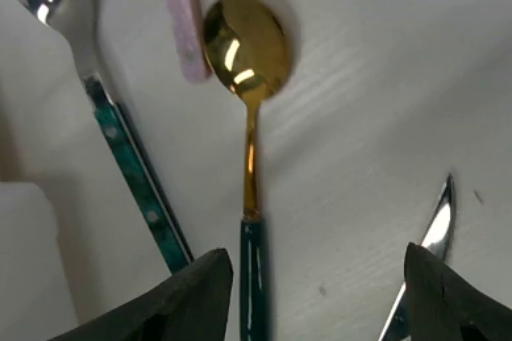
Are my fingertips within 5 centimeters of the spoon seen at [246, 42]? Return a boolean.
false
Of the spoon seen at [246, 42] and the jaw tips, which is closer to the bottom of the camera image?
the jaw tips
